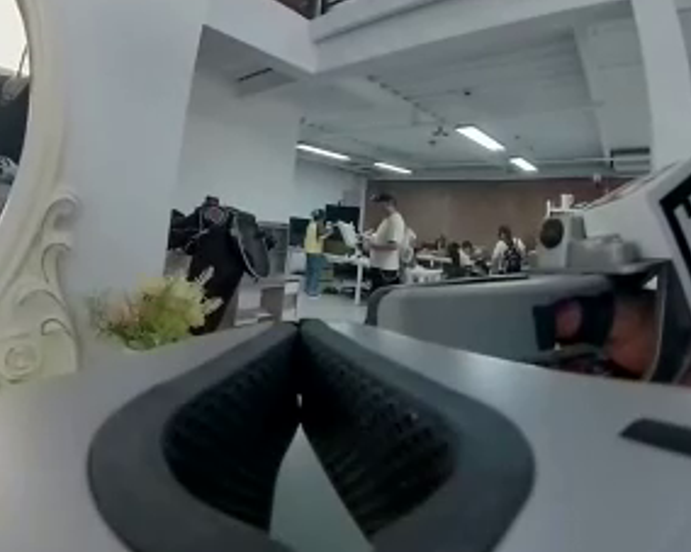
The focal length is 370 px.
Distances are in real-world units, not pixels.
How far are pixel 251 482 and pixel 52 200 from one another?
1.547 ft

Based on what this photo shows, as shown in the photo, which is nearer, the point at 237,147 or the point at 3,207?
the point at 3,207

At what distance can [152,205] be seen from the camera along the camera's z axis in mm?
547

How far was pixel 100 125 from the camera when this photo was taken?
0.43 meters

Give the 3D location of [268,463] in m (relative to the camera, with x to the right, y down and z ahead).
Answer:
(-0.021, 0.056, 0.108)

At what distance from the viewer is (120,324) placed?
48.4cm

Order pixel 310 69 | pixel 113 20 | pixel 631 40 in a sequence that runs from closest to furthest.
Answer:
pixel 113 20 → pixel 631 40 → pixel 310 69

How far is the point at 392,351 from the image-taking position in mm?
100

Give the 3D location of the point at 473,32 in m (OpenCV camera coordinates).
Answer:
(0.914, -1.553, 2.034)

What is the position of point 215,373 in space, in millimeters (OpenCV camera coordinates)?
(-30, 24, 87)

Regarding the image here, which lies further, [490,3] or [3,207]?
[490,3]

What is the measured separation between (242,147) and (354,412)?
4126mm

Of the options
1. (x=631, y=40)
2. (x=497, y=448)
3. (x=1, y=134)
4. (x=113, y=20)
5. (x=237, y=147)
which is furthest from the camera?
(x=237, y=147)

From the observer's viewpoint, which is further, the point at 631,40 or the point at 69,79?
the point at 631,40

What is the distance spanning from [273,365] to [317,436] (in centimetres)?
3.0

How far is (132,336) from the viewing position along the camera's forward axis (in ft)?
1.60

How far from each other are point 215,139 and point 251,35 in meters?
1.43

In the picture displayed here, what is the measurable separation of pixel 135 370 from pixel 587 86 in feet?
12.95

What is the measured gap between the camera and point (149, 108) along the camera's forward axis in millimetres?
495

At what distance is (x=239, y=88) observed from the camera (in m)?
3.56

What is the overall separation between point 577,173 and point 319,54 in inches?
152.83

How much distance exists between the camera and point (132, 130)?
48.0 centimetres

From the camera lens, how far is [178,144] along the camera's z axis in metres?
0.56
